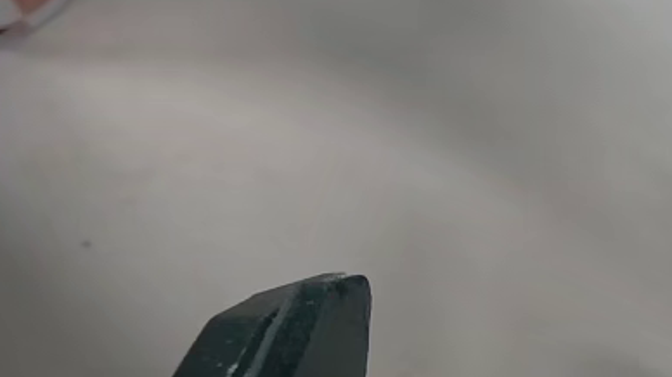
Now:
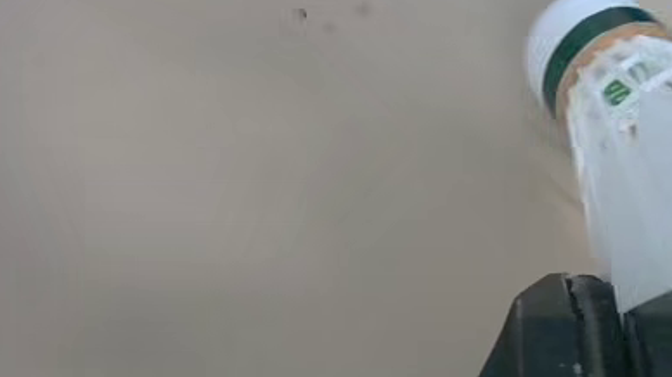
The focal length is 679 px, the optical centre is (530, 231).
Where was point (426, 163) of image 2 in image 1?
out of view
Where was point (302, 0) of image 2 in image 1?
out of view
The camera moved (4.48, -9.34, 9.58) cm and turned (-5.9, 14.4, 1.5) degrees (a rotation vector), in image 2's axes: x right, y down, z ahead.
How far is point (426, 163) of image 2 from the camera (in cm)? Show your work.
In image 1: out of view, so can't triangulate
Depth by eye ≈ 12.1 cm
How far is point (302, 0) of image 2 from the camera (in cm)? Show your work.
In image 1: out of view, so can't triangulate
Depth by eye ≈ 13.8 cm
